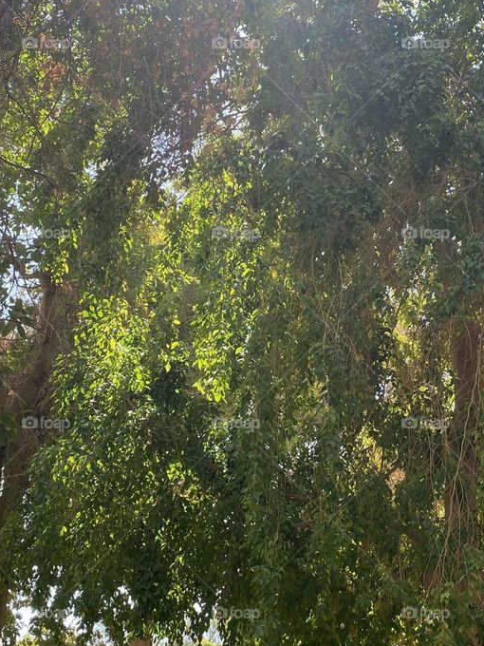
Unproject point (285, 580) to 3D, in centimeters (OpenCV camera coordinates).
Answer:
(38, 228, 801)

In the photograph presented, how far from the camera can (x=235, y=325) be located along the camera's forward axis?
26.5 feet

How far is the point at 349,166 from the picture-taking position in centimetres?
771

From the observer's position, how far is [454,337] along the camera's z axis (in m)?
8.53

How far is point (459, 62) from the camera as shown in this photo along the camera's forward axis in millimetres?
8392

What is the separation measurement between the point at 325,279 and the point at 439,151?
55.0 inches

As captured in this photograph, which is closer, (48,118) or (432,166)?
(432,166)

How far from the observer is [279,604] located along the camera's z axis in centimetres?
812

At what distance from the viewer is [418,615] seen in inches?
303

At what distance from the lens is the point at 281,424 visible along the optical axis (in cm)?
770

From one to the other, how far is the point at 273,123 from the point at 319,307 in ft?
7.33

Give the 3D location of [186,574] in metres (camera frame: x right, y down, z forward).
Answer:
(-0.52, 2.36, 8.47)

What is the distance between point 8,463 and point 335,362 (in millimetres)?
5150

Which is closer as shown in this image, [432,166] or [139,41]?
[432,166]

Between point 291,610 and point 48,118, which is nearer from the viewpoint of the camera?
point 291,610

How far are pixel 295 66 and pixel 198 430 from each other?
358cm

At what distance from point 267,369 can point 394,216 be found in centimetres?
185

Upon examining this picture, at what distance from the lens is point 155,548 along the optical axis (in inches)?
331

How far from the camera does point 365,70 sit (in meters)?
7.86

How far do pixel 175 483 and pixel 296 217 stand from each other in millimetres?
2924

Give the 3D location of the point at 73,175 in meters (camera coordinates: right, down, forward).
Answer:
(-1.72, -1.50, 9.38)
